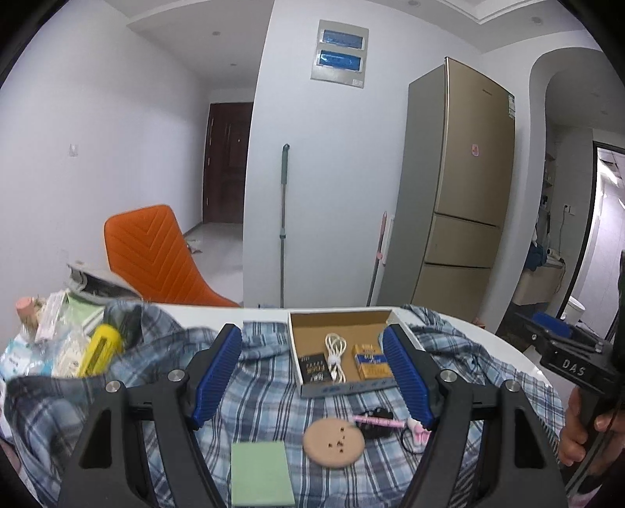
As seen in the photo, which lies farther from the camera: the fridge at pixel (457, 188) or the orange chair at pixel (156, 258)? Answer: I think the fridge.
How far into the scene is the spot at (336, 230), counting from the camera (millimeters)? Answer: 1507 mm, roughly.
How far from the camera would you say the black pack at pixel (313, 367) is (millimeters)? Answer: Roughly 368 mm.
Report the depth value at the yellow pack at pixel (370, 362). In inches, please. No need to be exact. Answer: It's 16 in away.
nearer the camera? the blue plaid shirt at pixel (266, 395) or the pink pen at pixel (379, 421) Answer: I'd say the pink pen.
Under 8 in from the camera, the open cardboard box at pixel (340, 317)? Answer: no
